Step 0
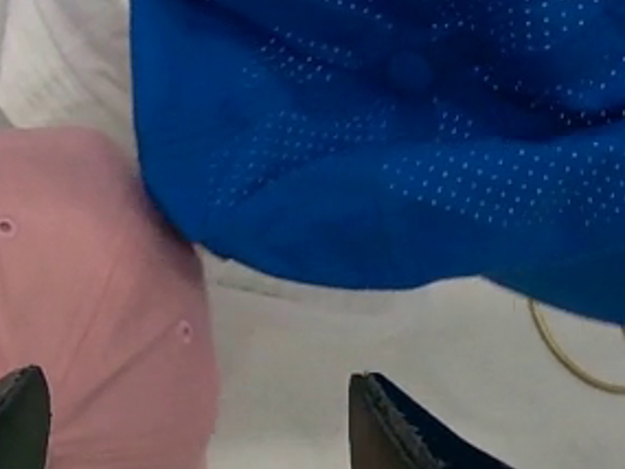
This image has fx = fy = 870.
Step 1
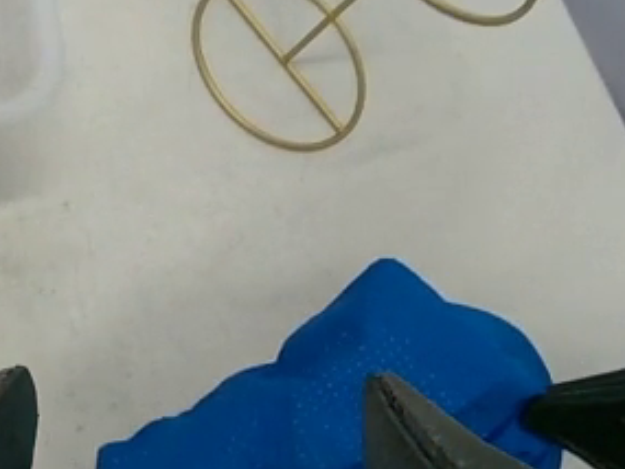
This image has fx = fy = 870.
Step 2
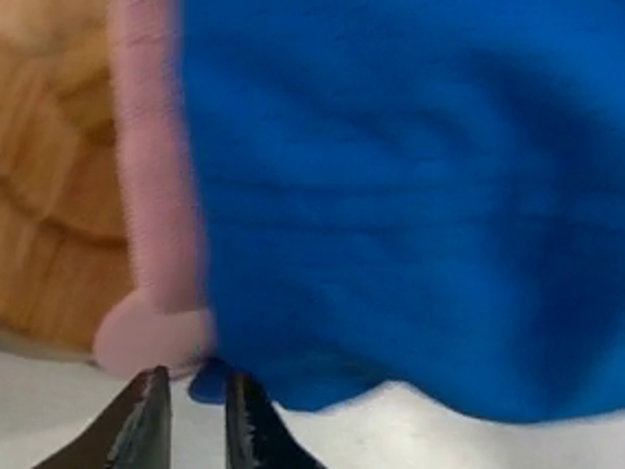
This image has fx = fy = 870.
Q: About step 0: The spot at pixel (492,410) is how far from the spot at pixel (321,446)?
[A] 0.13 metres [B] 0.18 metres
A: [A]
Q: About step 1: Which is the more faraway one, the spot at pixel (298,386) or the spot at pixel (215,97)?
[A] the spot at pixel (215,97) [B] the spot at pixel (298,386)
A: [A]
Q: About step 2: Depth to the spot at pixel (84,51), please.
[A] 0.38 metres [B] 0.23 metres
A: [B]
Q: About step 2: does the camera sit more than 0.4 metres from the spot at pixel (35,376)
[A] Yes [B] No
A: [B]
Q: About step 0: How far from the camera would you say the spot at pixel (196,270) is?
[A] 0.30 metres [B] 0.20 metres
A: [A]
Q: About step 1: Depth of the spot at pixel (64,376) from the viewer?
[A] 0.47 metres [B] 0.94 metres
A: [A]
